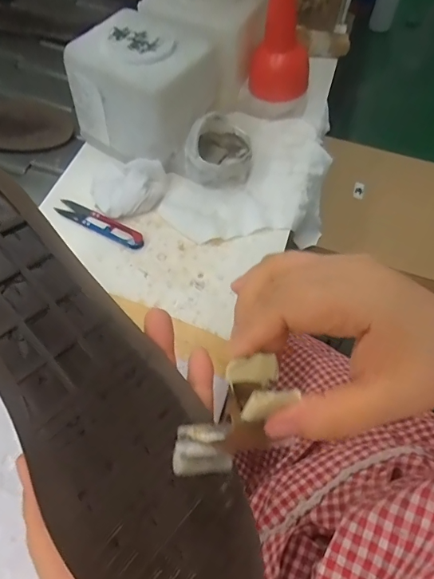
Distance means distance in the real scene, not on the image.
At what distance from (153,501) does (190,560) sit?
32 mm

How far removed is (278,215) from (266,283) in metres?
0.259

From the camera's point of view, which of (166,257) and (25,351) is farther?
(166,257)

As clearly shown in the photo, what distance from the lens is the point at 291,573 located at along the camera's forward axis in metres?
0.338

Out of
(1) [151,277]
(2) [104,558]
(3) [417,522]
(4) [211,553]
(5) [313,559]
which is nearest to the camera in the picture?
(2) [104,558]

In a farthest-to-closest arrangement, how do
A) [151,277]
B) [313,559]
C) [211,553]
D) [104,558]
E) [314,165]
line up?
1. [314,165]
2. [151,277]
3. [313,559]
4. [211,553]
5. [104,558]

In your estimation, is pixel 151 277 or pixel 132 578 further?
pixel 151 277

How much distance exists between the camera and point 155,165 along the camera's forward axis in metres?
0.467

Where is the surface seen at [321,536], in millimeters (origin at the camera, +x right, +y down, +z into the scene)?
(80, 188, 341)

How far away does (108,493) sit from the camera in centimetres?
20.3

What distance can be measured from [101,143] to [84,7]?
371 millimetres

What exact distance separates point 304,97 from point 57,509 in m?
0.495

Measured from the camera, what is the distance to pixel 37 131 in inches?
22.88

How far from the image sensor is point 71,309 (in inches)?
8.90

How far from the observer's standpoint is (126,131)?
0.457 meters

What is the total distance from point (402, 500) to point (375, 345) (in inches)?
4.26

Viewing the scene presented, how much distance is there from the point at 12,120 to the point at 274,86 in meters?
0.346

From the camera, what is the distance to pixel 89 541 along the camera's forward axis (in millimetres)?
191

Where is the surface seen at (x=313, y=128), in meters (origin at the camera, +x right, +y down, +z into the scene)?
(0.116, -0.195, 0.541)

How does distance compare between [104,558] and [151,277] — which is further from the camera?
[151,277]

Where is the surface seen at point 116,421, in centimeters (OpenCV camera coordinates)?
(-4.8, 6.4, 21.6)

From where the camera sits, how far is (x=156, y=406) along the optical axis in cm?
22.8

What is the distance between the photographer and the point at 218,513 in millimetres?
221
